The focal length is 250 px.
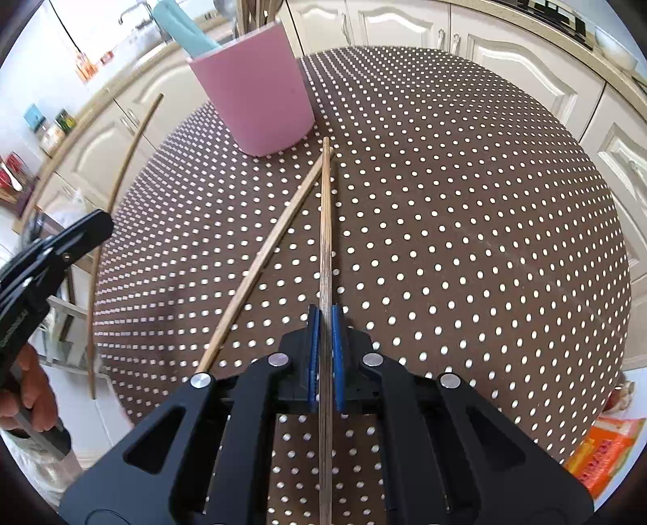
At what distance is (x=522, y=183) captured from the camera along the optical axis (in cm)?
14.6

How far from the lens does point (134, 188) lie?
0.854ft

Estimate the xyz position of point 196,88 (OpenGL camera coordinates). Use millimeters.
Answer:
(-544, 691, -797)

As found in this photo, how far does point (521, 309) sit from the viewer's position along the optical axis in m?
0.113

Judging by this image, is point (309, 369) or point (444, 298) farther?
point (444, 298)

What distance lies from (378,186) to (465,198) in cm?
6.3

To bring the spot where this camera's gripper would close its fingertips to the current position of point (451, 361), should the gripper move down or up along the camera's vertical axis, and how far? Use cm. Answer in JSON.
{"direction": "down", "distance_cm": 2.3}

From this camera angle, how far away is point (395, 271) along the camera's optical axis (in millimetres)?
143

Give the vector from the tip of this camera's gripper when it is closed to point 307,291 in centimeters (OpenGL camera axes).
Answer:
(-1.2, 1.2, -2.0)

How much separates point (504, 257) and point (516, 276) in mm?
15

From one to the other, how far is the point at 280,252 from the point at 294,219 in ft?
0.085

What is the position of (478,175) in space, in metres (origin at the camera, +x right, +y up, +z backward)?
(0.117, 0.057, -0.159)

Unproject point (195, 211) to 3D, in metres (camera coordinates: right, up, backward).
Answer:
(-0.117, 0.036, -0.204)

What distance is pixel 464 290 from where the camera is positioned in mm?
128

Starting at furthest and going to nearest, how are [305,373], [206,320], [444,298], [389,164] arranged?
[389,164] > [206,320] > [444,298] > [305,373]

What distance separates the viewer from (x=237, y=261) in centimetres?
17.0

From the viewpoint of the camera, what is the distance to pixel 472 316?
12.1 cm

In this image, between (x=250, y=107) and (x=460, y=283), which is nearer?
(x=460, y=283)

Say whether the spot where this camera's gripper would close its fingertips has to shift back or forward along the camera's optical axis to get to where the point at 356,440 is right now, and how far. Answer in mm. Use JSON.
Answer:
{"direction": "back", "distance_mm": 24}

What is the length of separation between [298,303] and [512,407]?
0.147 meters

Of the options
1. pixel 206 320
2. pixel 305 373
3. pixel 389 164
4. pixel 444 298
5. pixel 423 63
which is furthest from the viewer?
pixel 423 63

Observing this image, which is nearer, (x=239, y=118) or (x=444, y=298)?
(x=444, y=298)

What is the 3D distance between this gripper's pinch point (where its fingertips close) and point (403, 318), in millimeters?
43

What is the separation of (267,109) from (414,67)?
21.7 centimetres

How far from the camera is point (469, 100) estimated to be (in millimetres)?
196

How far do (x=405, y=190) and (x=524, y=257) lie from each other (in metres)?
0.096

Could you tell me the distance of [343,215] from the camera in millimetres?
166
